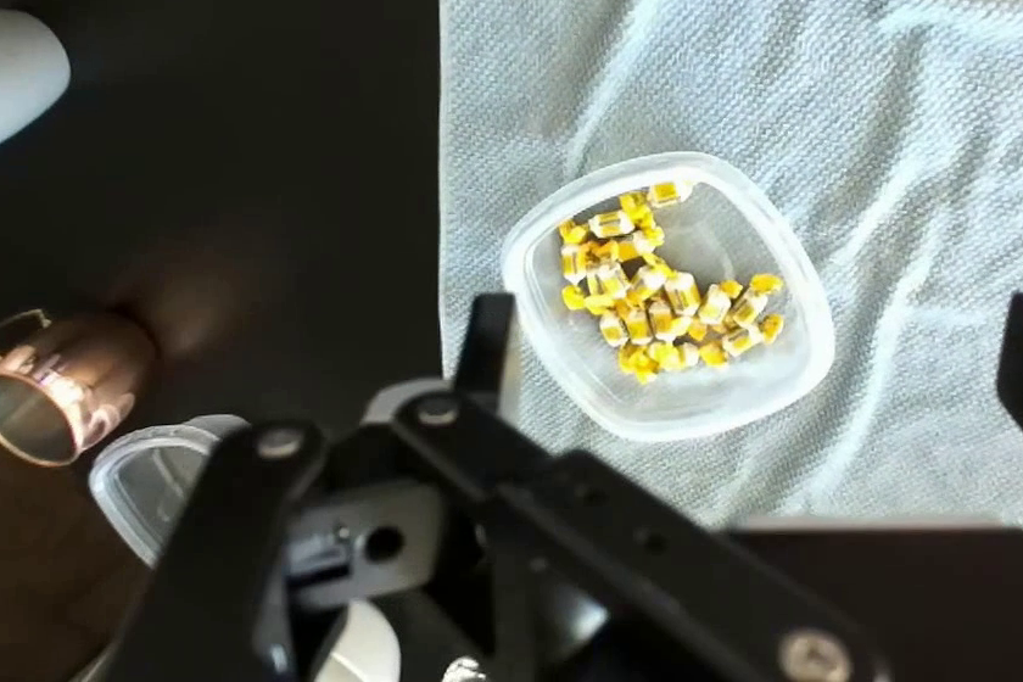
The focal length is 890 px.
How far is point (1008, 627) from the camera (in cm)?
8.2
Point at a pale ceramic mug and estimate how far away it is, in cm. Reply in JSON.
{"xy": [1, 93], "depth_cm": 55.1}
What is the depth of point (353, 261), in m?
0.61
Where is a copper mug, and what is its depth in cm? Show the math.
Position in the image: (101, 365)
Edge pixels: (60, 467), (65, 317)
Apparent size = √((65 - 60)² + (467 - 317)²) = 150 px
Actual size ≈ 11.1 cm
Depth = focal length × actual size / apparent size = 890 × 11.1 / 150 = 65.9 cm
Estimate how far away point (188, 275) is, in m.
0.66
